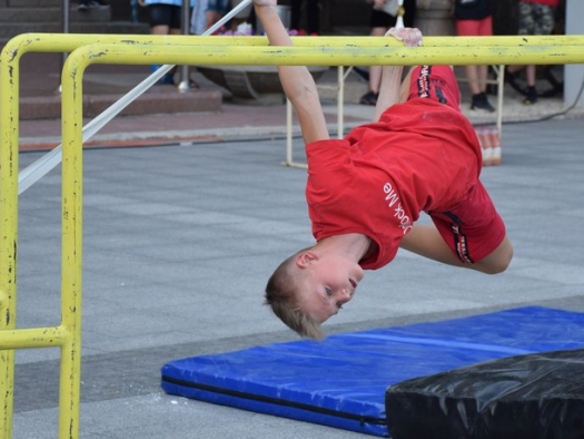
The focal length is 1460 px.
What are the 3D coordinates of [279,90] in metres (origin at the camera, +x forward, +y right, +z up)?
(16.61, -0.14, 1.46)

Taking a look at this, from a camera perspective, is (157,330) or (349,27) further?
(349,27)

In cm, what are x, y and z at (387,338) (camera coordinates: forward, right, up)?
(645, 42, -52)

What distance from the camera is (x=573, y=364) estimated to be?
5.42 m

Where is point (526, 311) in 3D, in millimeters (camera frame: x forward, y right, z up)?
(7013, 1127, -441)

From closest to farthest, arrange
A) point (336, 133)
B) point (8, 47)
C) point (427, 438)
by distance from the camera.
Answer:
1. point (8, 47)
2. point (427, 438)
3. point (336, 133)

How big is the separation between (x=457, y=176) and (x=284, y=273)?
693 mm

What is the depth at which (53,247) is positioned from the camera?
860cm

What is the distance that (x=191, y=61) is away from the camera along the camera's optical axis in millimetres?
3640

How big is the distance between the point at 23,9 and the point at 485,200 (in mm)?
17083

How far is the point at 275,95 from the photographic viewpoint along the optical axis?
54.6 feet

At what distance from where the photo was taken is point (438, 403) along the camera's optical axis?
5184mm

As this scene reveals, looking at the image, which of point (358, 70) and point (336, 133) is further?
point (358, 70)

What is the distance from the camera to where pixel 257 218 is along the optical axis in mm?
9701

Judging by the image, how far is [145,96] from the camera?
1446 centimetres

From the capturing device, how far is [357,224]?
172 inches

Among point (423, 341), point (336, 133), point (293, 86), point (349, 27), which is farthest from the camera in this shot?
point (349, 27)

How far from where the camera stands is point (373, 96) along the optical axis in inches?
635

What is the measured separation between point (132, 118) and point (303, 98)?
10.4 m

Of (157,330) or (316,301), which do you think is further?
(157,330)

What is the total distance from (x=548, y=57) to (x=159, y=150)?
9.00 meters

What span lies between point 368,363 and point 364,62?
2416 mm

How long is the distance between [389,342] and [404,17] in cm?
987
